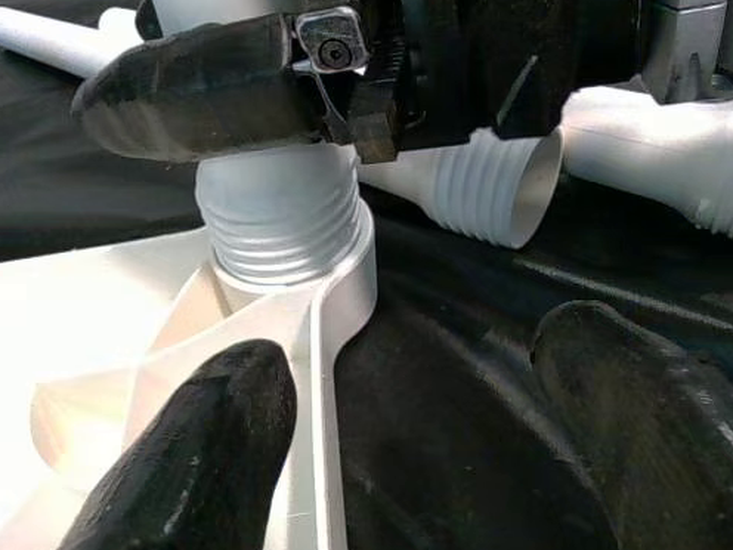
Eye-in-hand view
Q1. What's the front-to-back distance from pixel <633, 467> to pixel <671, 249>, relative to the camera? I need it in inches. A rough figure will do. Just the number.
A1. 6

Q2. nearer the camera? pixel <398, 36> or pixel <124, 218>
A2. pixel <398, 36>

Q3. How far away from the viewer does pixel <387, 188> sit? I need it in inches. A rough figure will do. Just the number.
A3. 10

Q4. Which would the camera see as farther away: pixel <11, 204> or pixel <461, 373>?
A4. pixel <11, 204>

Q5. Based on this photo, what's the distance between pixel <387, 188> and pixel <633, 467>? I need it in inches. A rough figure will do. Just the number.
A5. 8

